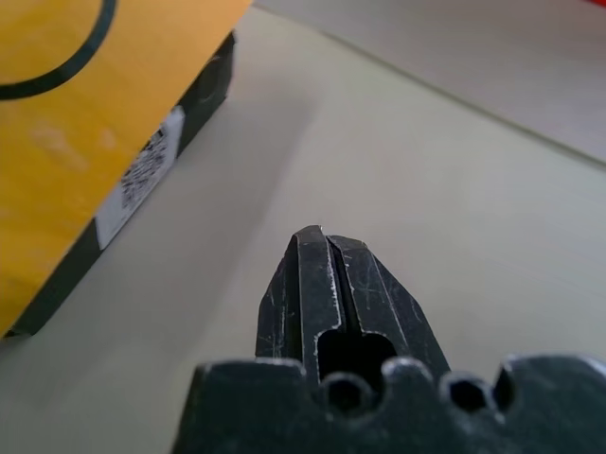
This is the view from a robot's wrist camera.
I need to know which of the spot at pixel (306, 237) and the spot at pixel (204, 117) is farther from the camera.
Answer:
The spot at pixel (204, 117) is the more distant one.
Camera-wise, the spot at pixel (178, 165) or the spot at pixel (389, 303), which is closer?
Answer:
That would be the spot at pixel (389, 303).
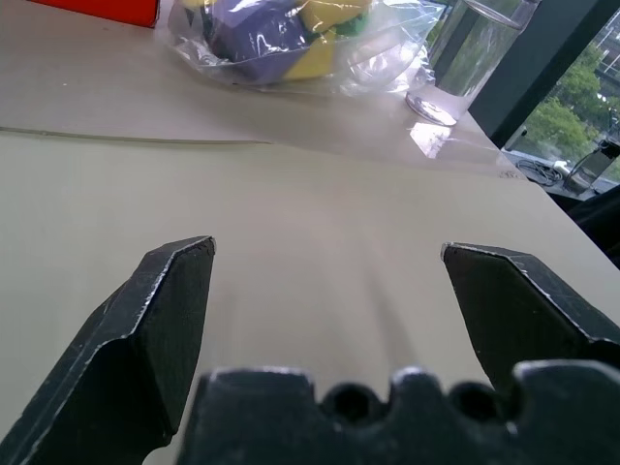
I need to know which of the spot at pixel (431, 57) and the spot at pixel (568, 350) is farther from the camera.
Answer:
The spot at pixel (431, 57) is the more distant one.
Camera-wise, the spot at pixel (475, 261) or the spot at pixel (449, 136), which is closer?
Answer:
That would be the spot at pixel (475, 261).
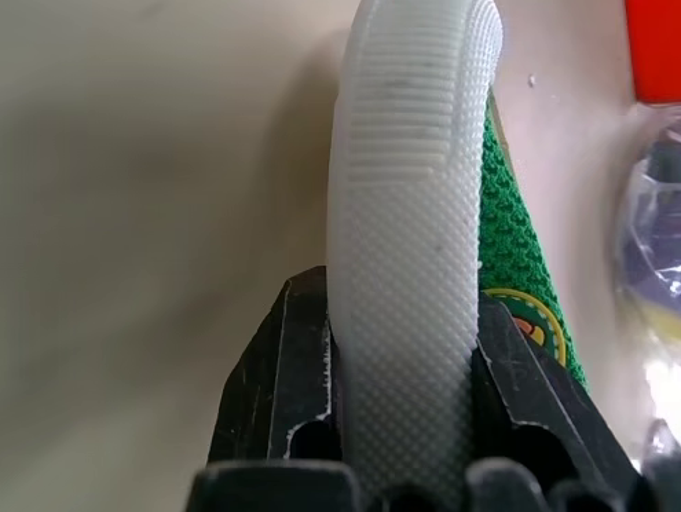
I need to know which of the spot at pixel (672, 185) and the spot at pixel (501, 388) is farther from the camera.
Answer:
The spot at pixel (672, 185) is the more distant one.
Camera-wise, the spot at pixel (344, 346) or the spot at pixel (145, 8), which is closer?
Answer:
That would be the spot at pixel (344, 346).
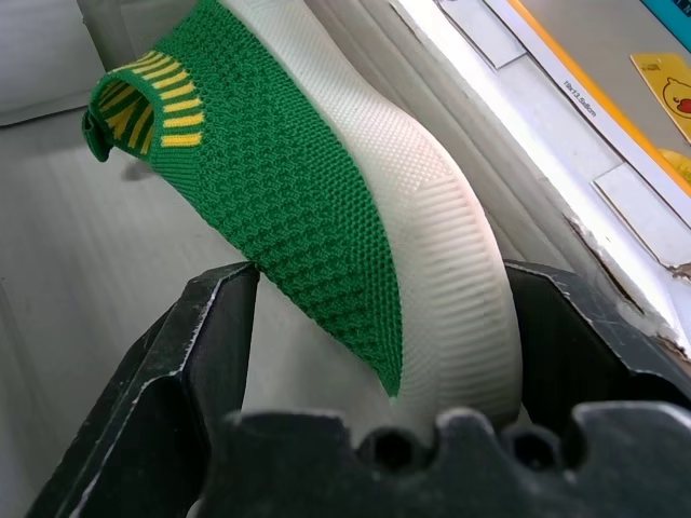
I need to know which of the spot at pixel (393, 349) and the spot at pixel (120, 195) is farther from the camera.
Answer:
The spot at pixel (120, 195) is the more distant one.
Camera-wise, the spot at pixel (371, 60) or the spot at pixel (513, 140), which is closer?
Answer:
That would be the spot at pixel (513, 140).
